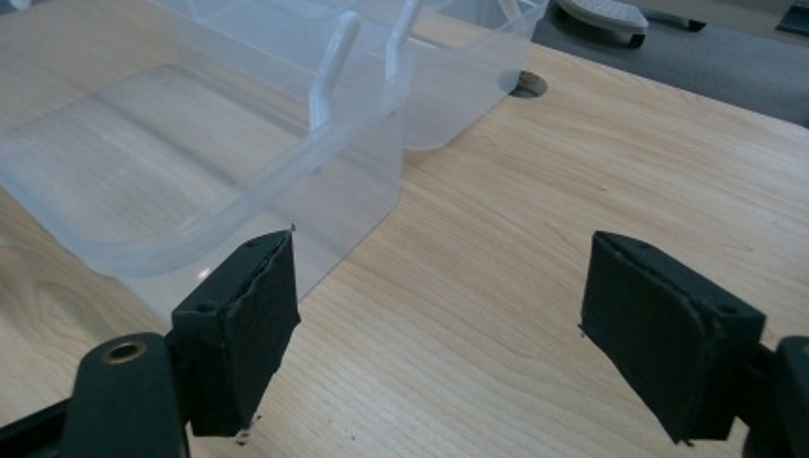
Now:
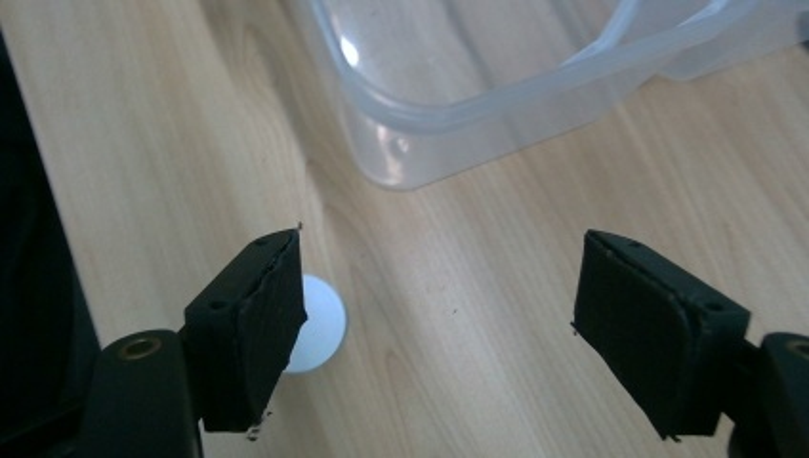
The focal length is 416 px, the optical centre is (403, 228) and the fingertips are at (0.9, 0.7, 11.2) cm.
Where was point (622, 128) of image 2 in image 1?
[422, 199]
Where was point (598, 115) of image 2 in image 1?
[397, 200]
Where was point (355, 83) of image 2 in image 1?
[101, 252]
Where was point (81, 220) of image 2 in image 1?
out of view
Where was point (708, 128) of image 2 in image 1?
[486, 168]
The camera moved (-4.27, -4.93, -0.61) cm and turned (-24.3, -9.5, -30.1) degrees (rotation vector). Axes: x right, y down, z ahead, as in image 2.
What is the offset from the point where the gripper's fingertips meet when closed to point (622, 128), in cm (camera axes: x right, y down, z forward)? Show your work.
In image 1: (422, 199)
Lens distortion: small
With the camera's turn undone = (422, 199) rotated by (24.3, 9.5, 30.1) degrees = (561, 46)
Parallax in y = 46 - 128 = -82 px
Pixels from centre = 46 - 228 = -182 px
Depth = (focal length * move down - pixels from centre * move ahead) / parallax = (416 * (-4.93) - (-182) * (-0.61)) / (-82) = (-2050.88 - 111.02) / (-82) = -2161.9 / (-82) = 26.4 cm
Right of the camera ≈ 14.1 cm
Down from the camera ≈ -6.4 cm
From the fingertips = (right, down, depth) - fingertips = (14.1, -6.4, 26.4) - (0.9, 0.7, 11.2) = (13.2, -7.1, 15.2) cm
Between the fingers? no
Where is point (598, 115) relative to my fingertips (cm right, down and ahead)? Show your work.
In image 1: (397, 200)
Lens distortion: small
With the camera's turn undone = (397, 200) rotated by (24.3, 9.5, 30.1) degrees = (536, 33)
Parallax in y = 33 - 115 = -82 px
Pixels from centre = 33 - 228 = -195 px
Depth = (focal length * move down - pixels from centre * move ahead) / parallax = (416 * (-4.93) - (-195) * (-0.61)) / (-82) = (-2050.88 - 118.95) / (-82) = -2169.83 / (-82) = 26.5 cm
Right of the camera = (x - centre x) * depth / focal length = (598 - 403) * 26.5 / 416 = 12.4 cm
Down from the camera = (y - centre y) * depth / focal length = (115 - 228) * 26.5 / 416 = -7.2 cm
From the fingertips = (right, down, depth) - fingertips = (12.4, -7.2, 26.5) - (0.9, 0.7, 11.2) = (11.5, -7.9, 15.3) cm
Between the fingers? no
